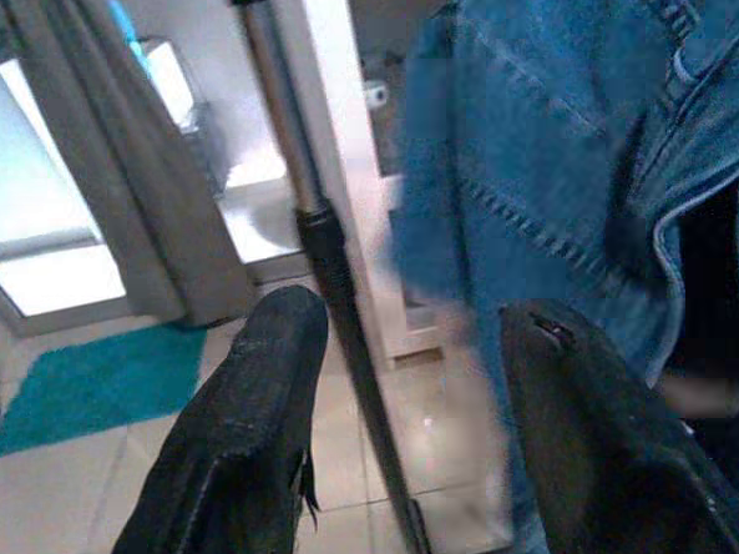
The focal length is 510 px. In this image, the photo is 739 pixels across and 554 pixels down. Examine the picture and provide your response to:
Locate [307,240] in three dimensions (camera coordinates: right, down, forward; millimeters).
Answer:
(-40, -23, 321)

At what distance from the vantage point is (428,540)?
2.725 ft

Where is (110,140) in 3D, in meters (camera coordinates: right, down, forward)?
(-0.523, -0.275, 1.007)

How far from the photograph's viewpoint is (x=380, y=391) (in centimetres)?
42.8

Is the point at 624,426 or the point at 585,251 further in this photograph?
the point at 585,251

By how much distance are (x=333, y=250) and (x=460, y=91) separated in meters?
0.12

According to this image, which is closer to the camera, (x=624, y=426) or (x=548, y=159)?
(x=624, y=426)

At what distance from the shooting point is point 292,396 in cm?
6.7

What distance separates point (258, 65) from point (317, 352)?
0.737ft

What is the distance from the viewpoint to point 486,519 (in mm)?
828

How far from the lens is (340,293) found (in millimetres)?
342

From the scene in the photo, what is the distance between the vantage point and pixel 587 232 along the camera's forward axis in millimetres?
261

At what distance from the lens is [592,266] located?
26.1cm

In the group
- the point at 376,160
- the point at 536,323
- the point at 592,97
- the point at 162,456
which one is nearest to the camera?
the point at 162,456

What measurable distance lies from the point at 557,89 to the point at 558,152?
0.03 metres

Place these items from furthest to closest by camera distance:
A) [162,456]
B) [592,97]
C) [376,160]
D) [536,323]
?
[376,160], [592,97], [536,323], [162,456]

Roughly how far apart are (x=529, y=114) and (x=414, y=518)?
49.0 cm

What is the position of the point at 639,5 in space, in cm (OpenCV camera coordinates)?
(11.5, -11.5, 21.0)

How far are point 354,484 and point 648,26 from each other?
0.89 m

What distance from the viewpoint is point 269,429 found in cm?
6.1

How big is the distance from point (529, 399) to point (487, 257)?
21.9cm

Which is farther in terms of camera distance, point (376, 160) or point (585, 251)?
point (376, 160)

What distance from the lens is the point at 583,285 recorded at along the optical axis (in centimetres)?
26.8
